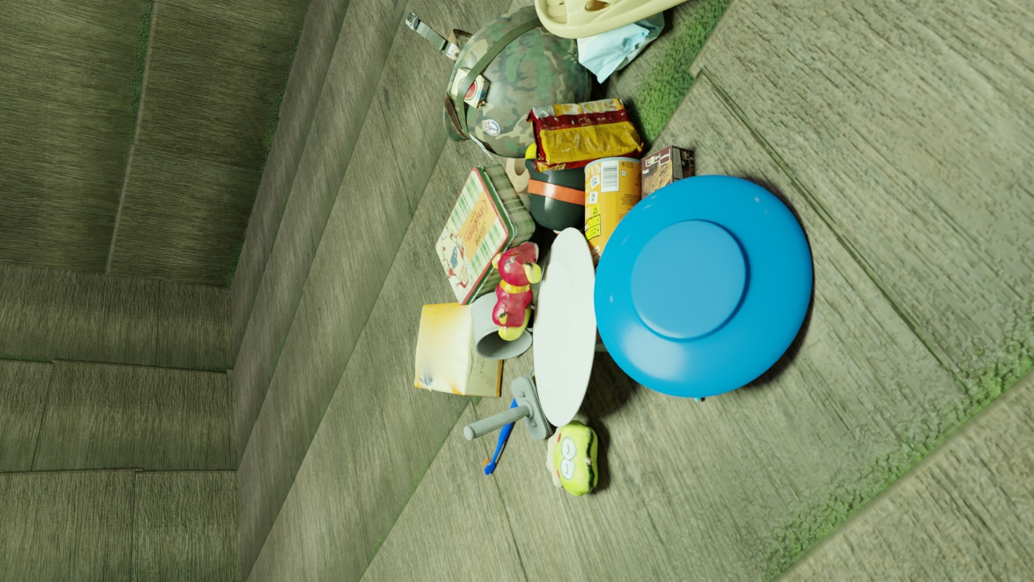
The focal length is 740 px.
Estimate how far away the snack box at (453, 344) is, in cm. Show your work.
Edges: (457, 303), (457, 394)
Actual span across the view ~ 14.9 cm
Span in the image = 394 - 303 = 91 px
Depth = focal length * actual span / span in the image = 740 * 14.9 / 91 = 121.2 cm
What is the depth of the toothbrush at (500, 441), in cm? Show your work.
Edges: (517, 403), (486, 475)
Actual span across the view ~ 11.6 cm
Span in the image = sqrt((517 - 486)**2 + (475 - 403)**2) = 78 px
Depth = focal length * actual span / span in the image = 740 * 11.6 / 78 = 110.1 cm
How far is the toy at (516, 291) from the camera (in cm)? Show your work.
Edges: (517, 245), (516, 340)
Actual span across the view ~ 12.3 cm
Span in the image = sqrt((517 - 516)**2 + (340 - 245)**2) = 95 px
Depth = focal length * actual span / span in the image = 740 * 12.3 / 95 = 95.8 cm
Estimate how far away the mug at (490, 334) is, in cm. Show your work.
Edges: (494, 291), (494, 359)
Actual span across the view ~ 9.9 cm
Span in the image = 359 - 291 = 68 px
Depth = focal length * actual span / span in the image = 740 * 9.9 / 68 = 107.7 cm
